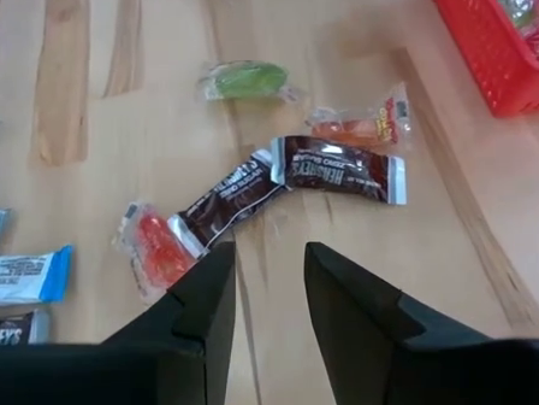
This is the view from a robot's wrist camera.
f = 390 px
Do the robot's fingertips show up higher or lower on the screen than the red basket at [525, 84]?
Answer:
lower
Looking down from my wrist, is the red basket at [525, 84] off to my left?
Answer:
nope
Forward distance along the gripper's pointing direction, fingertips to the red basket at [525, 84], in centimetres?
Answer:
9.6 cm
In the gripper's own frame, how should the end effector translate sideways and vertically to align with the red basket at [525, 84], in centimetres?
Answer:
12.3 cm to the right, 4.1 cm up
